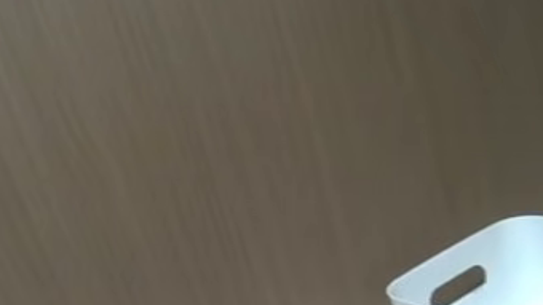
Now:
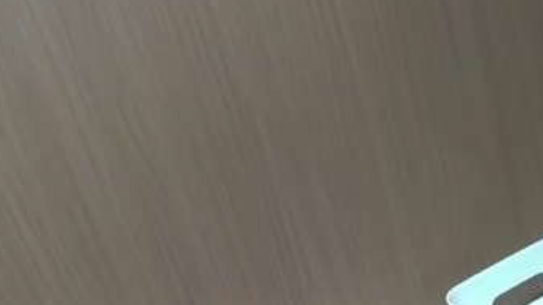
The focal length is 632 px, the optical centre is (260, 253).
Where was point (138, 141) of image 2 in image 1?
[75, 137]
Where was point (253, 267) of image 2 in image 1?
[196, 264]
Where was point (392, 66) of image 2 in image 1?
[330, 62]
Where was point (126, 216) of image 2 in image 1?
[65, 214]
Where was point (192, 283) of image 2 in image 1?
[134, 282]
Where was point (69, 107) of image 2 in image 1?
[2, 102]
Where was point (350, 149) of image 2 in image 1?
[290, 145]
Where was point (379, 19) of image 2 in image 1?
[316, 16]
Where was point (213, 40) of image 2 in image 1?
[151, 34]
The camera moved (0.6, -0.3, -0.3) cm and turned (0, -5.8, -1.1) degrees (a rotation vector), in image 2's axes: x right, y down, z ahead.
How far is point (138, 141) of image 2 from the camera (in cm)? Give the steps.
Match in image 1: (75, 137)
Lens distortion: small
With the camera's turn undone = (75, 137) rotated by (0, 5.8, 1.1) degrees = (145, 137)
Disparity in x = 145 - 138 = 7 px, too small to triangulate
Depth ≈ 52.2 cm
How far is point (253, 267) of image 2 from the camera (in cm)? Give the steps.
Match in image 1: (196, 264)
Lens distortion: small
With the camera's turn undone = (196, 264) rotated by (0, 5.8, 1.1) degrees = (260, 263)
Disparity in x = 260 - 253 = 7 px, too small to triangulate
Depth ≈ 58.3 cm
